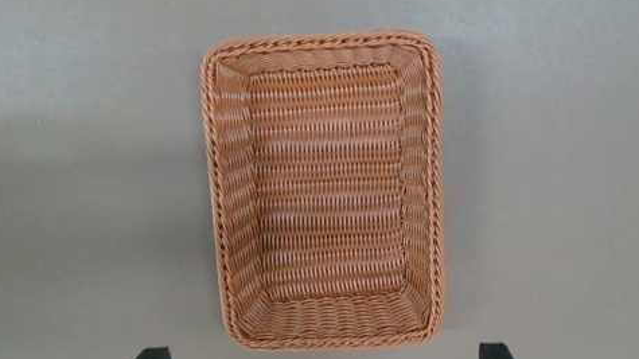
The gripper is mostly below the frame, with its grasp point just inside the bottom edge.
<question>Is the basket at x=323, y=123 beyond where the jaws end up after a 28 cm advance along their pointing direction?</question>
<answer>yes</answer>
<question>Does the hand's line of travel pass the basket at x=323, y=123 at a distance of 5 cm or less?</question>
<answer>no</answer>
